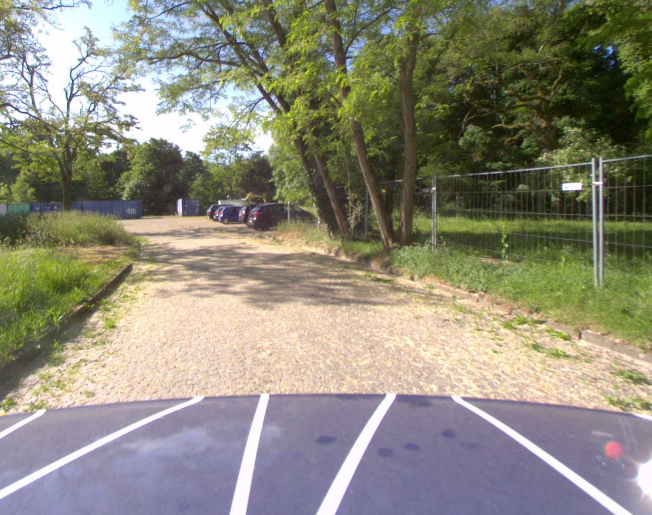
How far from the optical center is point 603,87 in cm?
2921

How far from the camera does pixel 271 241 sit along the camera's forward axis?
58.5ft

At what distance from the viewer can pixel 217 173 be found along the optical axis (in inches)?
2588

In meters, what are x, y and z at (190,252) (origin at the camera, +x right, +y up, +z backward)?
(-5.13, 0.15, -13.41)

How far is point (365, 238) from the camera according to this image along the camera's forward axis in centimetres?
1204

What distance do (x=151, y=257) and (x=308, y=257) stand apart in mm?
5800

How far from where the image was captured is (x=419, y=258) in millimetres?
8968

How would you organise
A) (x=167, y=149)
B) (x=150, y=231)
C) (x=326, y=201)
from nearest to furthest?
(x=326, y=201) → (x=150, y=231) → (x=167, y=149)

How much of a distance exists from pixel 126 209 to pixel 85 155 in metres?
25.9

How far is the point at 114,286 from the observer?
769cm

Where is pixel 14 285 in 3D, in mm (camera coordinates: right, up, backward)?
(-4454, -438, -4779)

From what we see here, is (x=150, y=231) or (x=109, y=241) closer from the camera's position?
(x=109, y=241)

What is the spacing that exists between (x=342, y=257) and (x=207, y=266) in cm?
394

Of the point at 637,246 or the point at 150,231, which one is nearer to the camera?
the point at 637,246

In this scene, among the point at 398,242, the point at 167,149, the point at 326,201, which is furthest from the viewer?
the point at 167,149

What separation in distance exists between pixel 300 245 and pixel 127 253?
6771 millimetres

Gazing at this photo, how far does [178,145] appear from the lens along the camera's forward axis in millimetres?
63831

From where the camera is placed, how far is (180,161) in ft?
199

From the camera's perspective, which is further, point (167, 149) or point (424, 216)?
point (167, 149)

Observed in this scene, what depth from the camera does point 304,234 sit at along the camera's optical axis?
15.6m

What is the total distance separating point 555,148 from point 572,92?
4.35m

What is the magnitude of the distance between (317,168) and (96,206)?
4355 centimetres

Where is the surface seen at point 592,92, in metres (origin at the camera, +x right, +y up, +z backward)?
(17.99, 11.52, -27.79)
